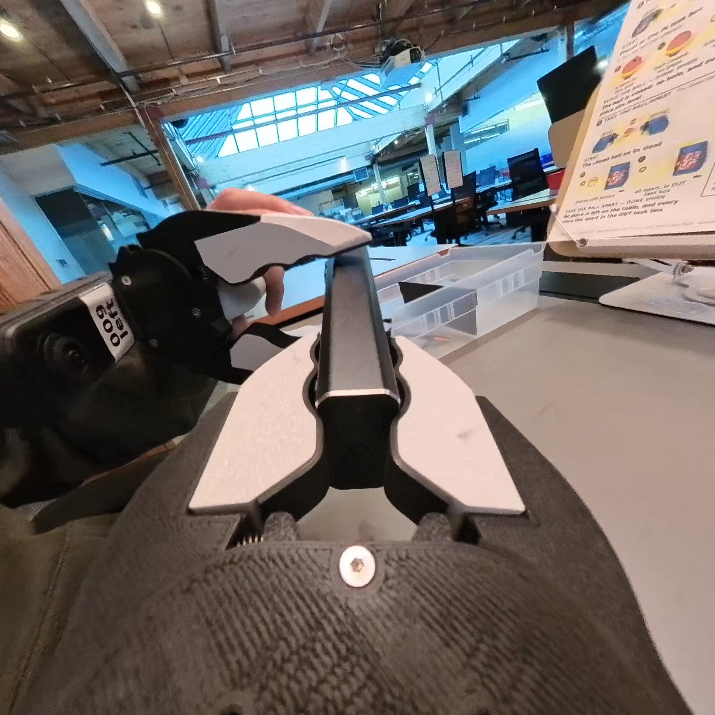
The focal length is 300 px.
<question>in the picture how much farther away the stand near column 678, row 271 is than the grey table near column 580, row 406
[centimetres] Format: JSON</question>
<answer>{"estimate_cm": 13.9}</answer>
<question>The hub near column 352, row 309 is how far from the camera (centimetres)? Format: JSON</question>
<answer>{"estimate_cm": 11.7}</answer>
<question>is the camera less than 9.8 cm away from pixel column 179, row 253
Format: JSON</question>
<answer>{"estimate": false}</answer>
<question>Tell me how far into the scene pixel column 346, row 270 sits, measured from the camera. [centimetres] Format: JSON</question>
<answer>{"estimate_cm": 14.8}</answer>
<question>What's the distance to pixel column 189, row 38 from the camera position (centimetres)? Format: JSON</question>
<answer>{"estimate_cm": 364.0}</answer>
